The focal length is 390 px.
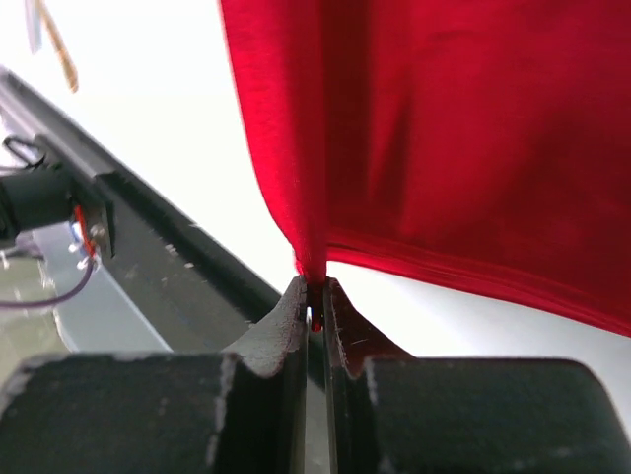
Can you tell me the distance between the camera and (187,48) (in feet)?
0.73

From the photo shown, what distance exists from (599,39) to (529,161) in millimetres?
33

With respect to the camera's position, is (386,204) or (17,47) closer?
(386,204)

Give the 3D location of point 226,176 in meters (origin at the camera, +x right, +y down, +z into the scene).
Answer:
(-0.057, -0.038, 0.233)

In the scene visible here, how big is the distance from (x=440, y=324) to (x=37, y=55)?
48.9cm

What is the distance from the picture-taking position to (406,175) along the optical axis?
0.14 metres

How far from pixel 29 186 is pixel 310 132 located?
379 millimetres

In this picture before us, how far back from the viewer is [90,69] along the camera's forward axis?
0.33 m

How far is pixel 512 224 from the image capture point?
124mm

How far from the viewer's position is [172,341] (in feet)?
1.20

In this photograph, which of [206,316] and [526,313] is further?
[206,316]

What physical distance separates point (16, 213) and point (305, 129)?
0.38 meters

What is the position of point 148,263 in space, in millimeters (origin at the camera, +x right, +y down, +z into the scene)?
(-158, 21, 353)

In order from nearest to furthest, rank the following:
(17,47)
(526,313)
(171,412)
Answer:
(171,412)
(526,313)
(17,47)

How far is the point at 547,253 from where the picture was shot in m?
0.12

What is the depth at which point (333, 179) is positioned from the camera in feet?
0.53

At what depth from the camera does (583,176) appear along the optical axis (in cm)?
10.7
